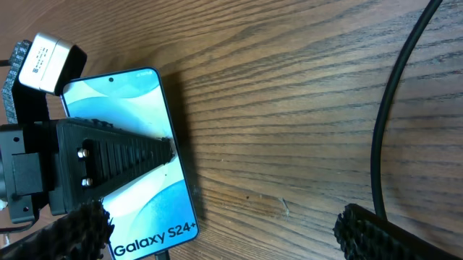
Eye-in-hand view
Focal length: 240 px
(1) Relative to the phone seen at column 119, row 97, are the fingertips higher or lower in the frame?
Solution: lower
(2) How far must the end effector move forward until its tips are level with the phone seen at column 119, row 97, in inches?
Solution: 4.5 in
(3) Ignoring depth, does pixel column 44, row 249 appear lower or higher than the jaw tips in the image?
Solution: lower
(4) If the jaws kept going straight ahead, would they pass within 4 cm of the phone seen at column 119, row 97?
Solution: no
